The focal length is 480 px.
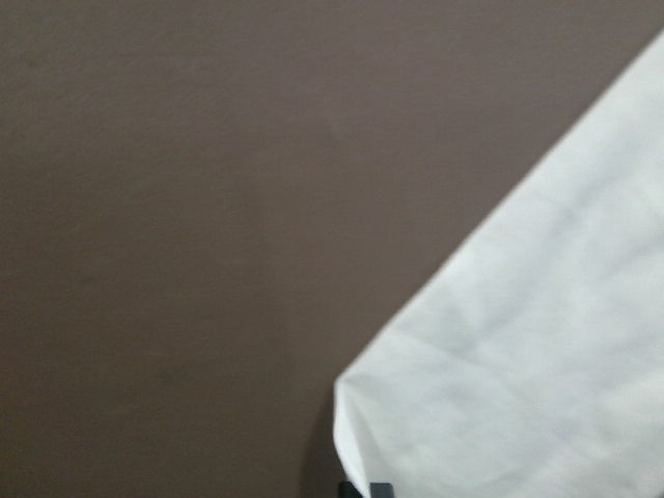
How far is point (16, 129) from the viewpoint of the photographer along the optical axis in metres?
0.141

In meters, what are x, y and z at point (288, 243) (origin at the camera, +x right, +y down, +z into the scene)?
(-0.014, -0.003, 0.154)

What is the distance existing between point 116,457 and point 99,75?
122 millimetres

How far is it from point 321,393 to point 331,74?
10.4 cm

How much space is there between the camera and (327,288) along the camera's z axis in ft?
0.518

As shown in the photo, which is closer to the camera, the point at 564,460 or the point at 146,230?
the point at 146,230

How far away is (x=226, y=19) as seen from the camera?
14.0cm

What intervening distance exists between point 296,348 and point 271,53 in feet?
0.304

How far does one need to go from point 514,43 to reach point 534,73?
11 millimetres

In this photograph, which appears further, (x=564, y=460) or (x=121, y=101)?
(x=564, y=460)

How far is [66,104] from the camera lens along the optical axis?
5.53 inches

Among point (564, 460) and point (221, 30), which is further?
point (564, 460)

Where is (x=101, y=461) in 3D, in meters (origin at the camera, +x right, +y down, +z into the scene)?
(-0.077, 0.070, 0.161)

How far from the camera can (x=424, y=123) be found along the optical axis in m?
0.151

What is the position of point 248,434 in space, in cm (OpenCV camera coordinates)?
(-2.9, 6.2, 16.4)

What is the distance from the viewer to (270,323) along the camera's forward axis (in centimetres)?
15.8

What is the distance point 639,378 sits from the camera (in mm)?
171

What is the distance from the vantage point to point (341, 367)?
0.536 feet

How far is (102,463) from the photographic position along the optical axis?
0.161m

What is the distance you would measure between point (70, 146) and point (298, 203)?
2.74 inches
